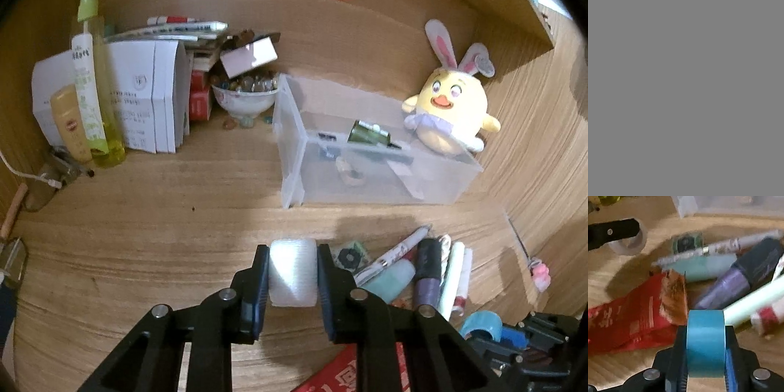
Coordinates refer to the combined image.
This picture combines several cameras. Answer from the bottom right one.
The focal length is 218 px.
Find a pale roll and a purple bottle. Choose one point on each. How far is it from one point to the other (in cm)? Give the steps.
Pale roll: pixel (629, 247), depth ≈ 20.4 cm
Purple bottle: pixel (742, 275), depth ≈ 16.3 cm
Gap in the image plane ≈ 10.6 cm
Depth gap = 20.4 - 16.3 = 4.1 cm
Distance = sqrt(gap in the image plane^2 + depth gap^2) = sqrt(10.6^2 + 4.1^2) = 11.4 cm
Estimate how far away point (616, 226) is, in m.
0.179
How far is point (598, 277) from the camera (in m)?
0.248
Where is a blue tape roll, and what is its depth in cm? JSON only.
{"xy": [706, 348], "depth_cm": 9.7}
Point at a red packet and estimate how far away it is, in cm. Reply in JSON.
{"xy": [622, 324], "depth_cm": 17.0}
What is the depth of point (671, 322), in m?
0.147
